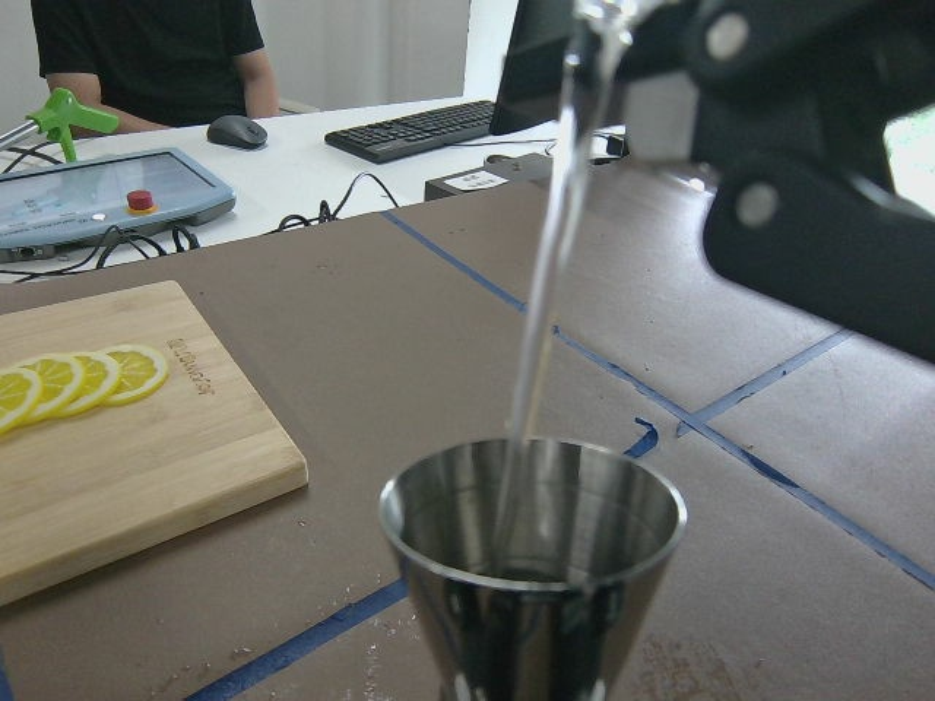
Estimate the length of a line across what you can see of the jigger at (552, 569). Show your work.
True size ≈ 5.3 cm
Edges: (401, 569), (663, 569)
Apparent size = 663 - 401 = 262 px
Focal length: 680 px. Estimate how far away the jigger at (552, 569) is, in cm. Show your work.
Depth = focal length * true size / apparent size = 680 * 5.3 / 262 = 13.8 cm
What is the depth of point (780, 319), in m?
0.587
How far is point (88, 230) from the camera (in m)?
0.781
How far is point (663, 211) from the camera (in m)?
0.776
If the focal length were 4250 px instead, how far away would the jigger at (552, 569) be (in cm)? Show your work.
Depth = focal length * true size / apparent size = 4250 * 5.3 / 262 = 86.0 cm
